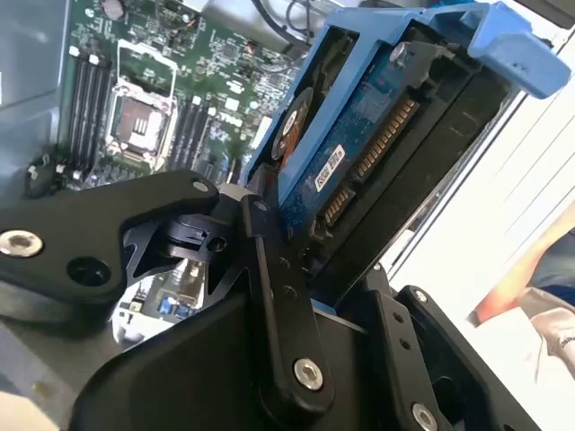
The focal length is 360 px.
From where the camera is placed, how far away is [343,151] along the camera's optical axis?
0.108 m

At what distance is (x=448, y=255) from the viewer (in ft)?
1.907

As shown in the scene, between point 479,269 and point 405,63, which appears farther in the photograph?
point 479,269

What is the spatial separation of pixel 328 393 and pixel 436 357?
2.05 inches

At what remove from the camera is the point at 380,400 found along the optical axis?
0.076 metres

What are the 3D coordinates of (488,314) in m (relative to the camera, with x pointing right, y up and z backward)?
(0.475, -0.237, -0.828)

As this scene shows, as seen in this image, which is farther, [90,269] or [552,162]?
[552,162]

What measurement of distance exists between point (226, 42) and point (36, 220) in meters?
0.380

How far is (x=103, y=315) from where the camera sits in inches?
2.57

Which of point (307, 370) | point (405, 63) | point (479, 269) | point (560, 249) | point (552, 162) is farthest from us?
point (560, 249)

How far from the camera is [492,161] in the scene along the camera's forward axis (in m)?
0.497

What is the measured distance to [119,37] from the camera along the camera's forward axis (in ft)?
1.292

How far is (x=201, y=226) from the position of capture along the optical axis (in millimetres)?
105

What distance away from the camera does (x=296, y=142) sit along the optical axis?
15.0 cm

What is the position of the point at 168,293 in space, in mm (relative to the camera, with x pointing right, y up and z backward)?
(-144, -97, -435)

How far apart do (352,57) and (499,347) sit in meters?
0.913

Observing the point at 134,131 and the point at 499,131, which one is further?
the point at 134,131

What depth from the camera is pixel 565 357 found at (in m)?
0.770

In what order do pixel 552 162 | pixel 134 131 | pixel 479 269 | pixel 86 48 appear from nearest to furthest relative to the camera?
pixel 86 48
pixel 134 131
pixel 552 162
pixel 479 269

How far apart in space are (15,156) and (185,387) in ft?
1.399

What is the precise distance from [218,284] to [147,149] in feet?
1.301

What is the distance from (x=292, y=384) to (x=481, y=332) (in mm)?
952

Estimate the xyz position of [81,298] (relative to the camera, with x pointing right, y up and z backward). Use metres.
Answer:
(-0.036, -0.015, -0.061)
